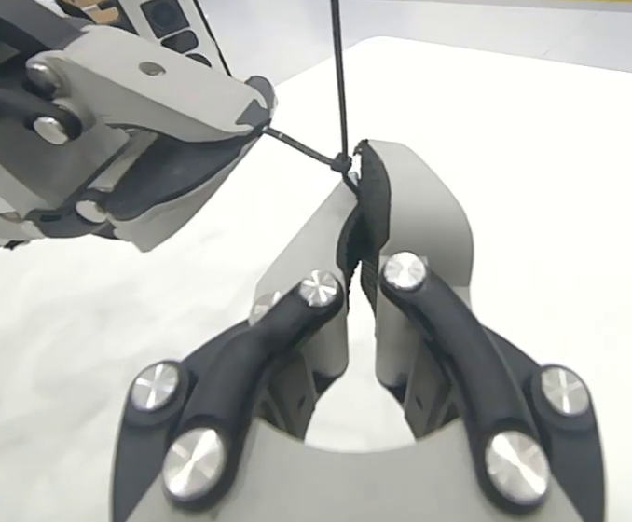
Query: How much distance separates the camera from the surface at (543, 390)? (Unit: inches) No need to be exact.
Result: 3 inches
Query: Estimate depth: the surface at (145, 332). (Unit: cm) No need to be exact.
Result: 33 centimetres
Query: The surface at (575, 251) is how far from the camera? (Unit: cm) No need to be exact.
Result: 26 centimetres
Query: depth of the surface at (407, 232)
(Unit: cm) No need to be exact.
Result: 10 centimetres
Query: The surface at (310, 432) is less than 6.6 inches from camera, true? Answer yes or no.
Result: no
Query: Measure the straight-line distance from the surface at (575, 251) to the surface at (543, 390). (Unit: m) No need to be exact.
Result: 0.23 metres
